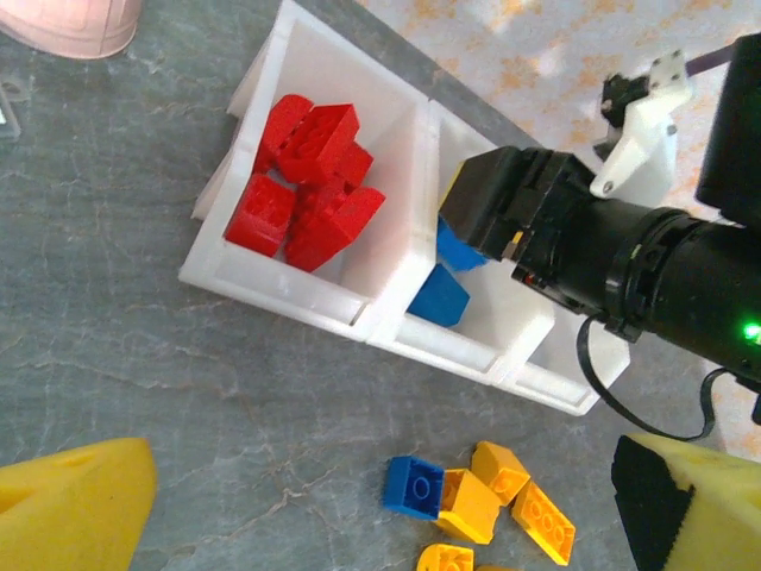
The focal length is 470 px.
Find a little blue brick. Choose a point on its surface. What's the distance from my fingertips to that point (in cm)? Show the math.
Where the fingertips would meet: pixel (380, 459), depth ≈ 9.4 cm
Little blue brick: pixel (413, 485), depth ≈ 29.5 cm
Ahead = object depth - fingertip depth = 29.5 - 9.4 = 20.1 cm
Right of the fingertips ≈ 2.3 cm
Down from the fingertips ≈ 9.1 cm
Straight-line distance = √(ahead² + right² + down²) = √(20.1² + 2.3² + 9.1²) = 22.2 cm
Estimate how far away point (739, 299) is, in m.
0.172
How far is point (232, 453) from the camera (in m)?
0.257
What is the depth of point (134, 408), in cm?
23.5
